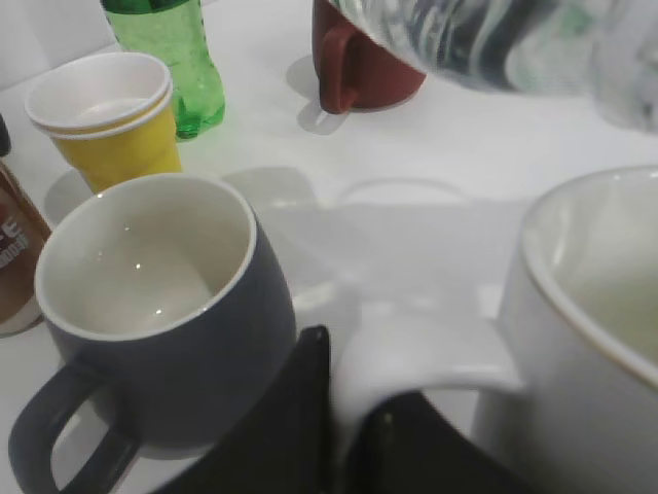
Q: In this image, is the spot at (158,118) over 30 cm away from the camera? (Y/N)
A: N.
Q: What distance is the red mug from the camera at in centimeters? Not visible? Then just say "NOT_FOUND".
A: It's 35.0 cm away.
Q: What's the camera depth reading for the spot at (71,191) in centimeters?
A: The depth is 33.3 cm.
